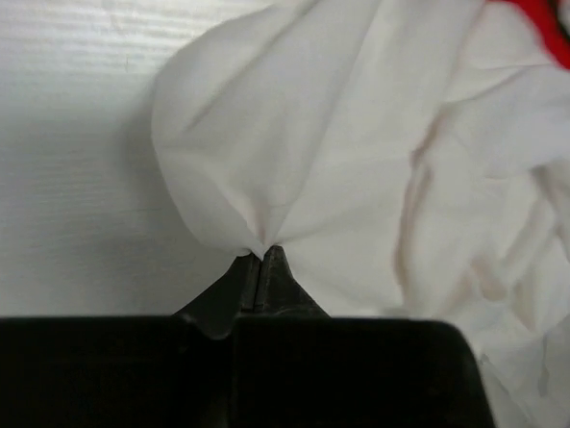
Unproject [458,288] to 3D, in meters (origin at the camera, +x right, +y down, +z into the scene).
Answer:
(0.120, 0.051, 0.263)

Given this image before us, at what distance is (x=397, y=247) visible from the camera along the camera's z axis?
23.6 cm

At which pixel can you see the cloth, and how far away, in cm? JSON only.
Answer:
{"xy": [362, 150], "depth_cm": 20.2}

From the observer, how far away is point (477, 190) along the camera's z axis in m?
0.24

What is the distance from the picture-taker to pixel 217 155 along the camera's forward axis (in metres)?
0.17

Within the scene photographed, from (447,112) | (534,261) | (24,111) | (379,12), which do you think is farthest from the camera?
(534,261)

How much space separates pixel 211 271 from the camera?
0.19 meters

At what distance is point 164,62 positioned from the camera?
0.15m

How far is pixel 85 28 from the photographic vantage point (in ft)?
0.46

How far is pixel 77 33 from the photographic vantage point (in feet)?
0.46

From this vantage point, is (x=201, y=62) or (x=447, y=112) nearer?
(x=201, y=62)

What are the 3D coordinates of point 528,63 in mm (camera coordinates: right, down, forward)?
(146, -90, 227)

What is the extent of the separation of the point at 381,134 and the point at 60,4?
15.5 cm

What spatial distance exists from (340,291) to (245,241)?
7.6 cm

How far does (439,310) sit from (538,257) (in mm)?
99

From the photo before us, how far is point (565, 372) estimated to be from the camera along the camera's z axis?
0.36 m

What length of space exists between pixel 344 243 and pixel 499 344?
0.609 ft

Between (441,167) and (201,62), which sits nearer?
(201,62)
